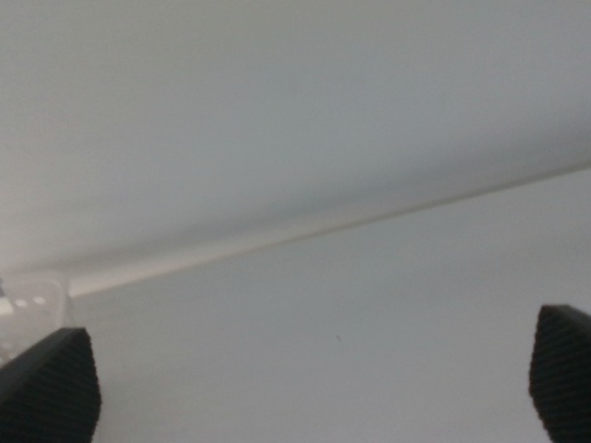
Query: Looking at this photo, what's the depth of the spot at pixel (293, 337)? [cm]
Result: Roughly 57 cm from the viewpoint.
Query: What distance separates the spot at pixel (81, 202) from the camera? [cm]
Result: Somewhere near 59 cm.
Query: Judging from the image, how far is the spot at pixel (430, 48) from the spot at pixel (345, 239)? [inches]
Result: About 9 in.
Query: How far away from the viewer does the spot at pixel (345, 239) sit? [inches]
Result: Depth: 26 in.
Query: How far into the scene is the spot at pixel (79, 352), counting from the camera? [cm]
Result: 11 cm from the camera.
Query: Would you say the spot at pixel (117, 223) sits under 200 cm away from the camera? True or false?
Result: True.
